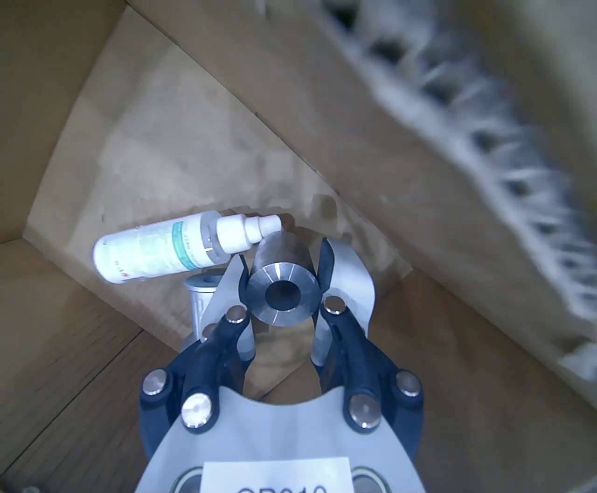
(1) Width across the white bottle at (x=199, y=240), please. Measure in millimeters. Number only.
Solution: 37
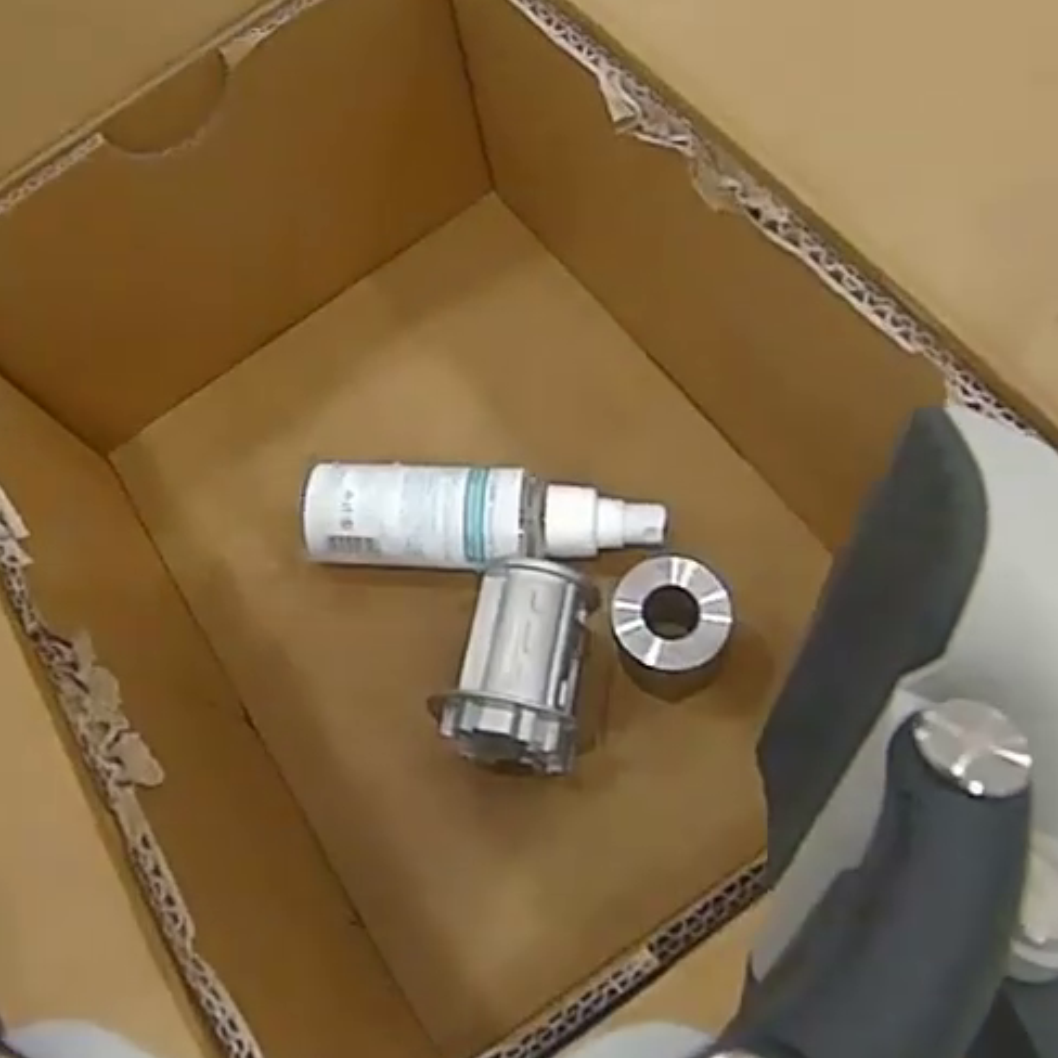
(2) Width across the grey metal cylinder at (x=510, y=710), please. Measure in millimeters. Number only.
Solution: 41
